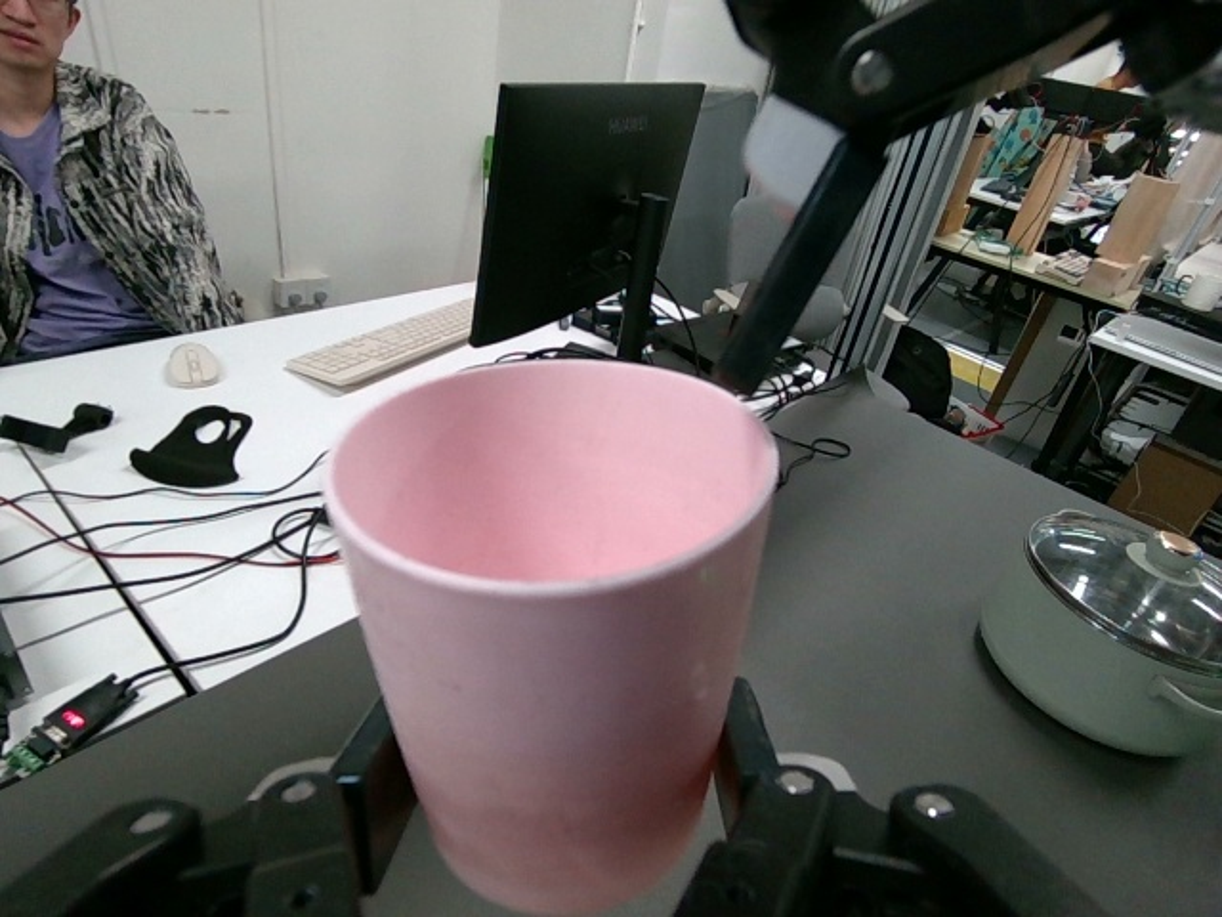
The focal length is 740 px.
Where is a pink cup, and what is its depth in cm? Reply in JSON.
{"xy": [548, 524], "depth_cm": 15.7}
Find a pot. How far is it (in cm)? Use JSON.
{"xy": [1100, 625], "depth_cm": 68.3}
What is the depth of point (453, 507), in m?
0.14
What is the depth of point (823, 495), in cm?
105.5
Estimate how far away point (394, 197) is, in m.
2.48
